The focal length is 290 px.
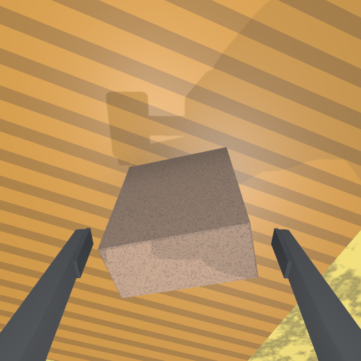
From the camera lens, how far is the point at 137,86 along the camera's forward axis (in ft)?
0.647

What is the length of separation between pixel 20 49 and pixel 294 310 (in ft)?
1.109

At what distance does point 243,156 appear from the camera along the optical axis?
0.221m

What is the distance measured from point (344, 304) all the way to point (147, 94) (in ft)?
0.948

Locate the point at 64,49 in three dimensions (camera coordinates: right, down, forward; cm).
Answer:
(-7.4, -8.4, 18.7)

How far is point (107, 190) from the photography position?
0.779ft

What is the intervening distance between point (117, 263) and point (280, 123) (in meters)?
0.146

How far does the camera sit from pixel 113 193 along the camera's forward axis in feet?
0.783

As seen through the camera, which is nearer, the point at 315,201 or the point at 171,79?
the point at 171,79

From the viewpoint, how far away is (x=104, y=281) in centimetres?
28.9

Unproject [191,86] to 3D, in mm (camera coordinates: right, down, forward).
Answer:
(7, -64, 196)

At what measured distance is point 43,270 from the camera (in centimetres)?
28.3

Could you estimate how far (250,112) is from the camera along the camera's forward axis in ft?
0.670

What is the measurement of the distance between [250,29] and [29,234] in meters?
0.242

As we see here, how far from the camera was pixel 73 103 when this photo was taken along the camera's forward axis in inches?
8.02

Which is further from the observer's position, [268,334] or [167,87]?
[268,334]
